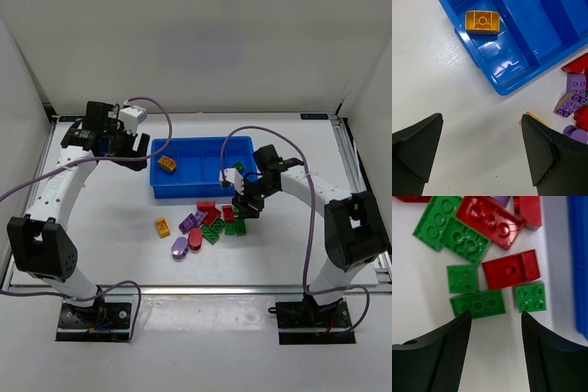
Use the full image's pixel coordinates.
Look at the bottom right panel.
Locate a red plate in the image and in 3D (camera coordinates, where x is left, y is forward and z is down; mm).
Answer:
(490,220), at (0, 162, -74)

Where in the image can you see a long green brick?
(477, 304)

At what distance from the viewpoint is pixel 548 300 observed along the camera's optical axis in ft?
0.631

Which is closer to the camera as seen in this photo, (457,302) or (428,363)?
(428,363)

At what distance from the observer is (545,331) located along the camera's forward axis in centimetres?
9.3

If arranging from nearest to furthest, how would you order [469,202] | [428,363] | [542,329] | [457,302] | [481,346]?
[428,363] < [542,329] < [469,202] < [457,302] < [481,346]

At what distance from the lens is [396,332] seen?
0.760ft

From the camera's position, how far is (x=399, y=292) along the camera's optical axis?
216mm

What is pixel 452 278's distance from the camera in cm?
18.2

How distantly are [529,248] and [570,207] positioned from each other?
0.195ft

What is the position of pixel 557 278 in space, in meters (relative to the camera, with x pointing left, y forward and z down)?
(-0.081, 0.184, -0.019)

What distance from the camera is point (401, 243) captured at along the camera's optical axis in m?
0.200

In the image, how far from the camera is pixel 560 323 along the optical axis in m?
0.197

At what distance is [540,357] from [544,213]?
0.517 ft

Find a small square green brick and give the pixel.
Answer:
[530,296]

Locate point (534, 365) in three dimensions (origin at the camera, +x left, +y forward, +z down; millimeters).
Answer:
(-24, 84, 39)

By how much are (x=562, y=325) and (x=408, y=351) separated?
0.188 metres

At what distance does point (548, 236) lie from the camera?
175mm

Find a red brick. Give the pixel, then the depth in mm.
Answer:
(511, 271), 171 mm

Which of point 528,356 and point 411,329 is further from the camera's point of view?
point 411,329

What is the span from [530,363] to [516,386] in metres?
0.162
